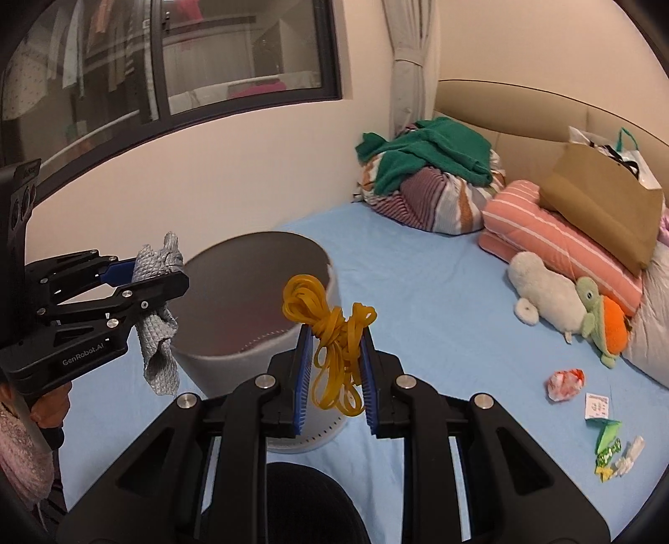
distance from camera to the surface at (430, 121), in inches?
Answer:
Maybe 38.2 inches.
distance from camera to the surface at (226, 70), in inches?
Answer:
Maybe 31.7 inches.
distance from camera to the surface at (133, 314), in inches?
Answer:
Maybe 4.5 inches.
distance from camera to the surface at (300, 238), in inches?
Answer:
Maybe 13.4 inches.
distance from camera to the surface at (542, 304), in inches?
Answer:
Maybe 18.8 inches.
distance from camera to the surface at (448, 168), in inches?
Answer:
Maybe 31.7 inches.
